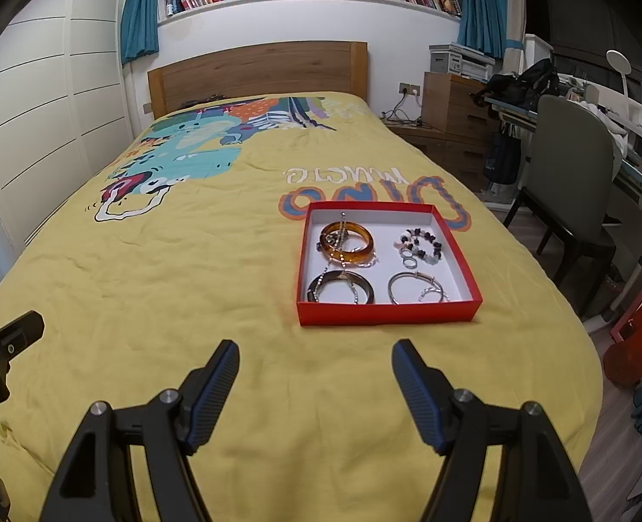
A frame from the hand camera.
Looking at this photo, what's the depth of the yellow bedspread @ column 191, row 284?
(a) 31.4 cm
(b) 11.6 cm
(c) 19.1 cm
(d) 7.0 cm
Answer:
(a) 31.4 cm
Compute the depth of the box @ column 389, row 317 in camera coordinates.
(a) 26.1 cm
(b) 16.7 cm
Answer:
(a) 26.1 cm
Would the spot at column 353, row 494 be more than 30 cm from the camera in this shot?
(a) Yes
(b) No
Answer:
(b) No
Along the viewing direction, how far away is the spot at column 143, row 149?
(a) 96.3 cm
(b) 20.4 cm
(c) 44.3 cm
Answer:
(a) 96.3 cm
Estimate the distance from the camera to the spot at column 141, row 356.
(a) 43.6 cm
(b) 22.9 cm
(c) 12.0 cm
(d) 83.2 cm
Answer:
(b) 22.9 cm
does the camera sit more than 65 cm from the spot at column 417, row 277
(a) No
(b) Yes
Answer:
(a) No
